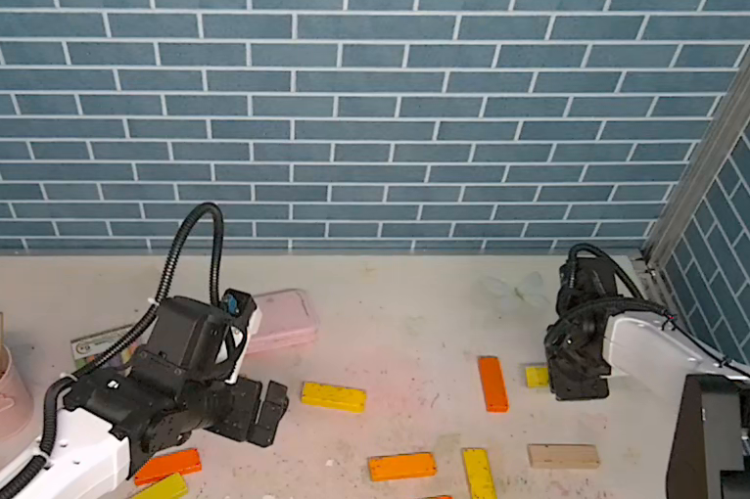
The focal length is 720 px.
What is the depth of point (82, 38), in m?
0.971
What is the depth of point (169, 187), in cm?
116.7
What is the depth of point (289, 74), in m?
1.017
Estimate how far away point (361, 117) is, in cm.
106.8
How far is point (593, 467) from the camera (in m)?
0.985
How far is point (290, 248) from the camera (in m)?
1.275
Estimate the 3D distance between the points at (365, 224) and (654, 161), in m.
0.461
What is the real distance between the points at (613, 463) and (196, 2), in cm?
83.4
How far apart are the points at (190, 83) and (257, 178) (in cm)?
19.0
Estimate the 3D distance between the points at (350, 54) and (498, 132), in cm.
27.0
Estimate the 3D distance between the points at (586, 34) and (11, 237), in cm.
95.7
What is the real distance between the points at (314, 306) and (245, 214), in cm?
19.9
